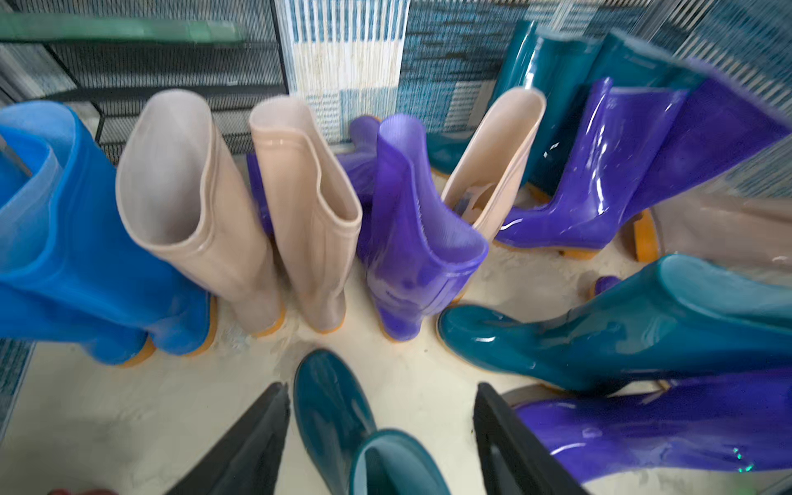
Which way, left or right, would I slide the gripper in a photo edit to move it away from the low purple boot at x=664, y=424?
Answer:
left
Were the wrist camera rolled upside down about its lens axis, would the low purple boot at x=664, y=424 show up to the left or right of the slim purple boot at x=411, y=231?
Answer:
left
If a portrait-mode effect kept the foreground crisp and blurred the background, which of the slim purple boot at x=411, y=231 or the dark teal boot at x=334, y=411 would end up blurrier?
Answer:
the dark teal boot
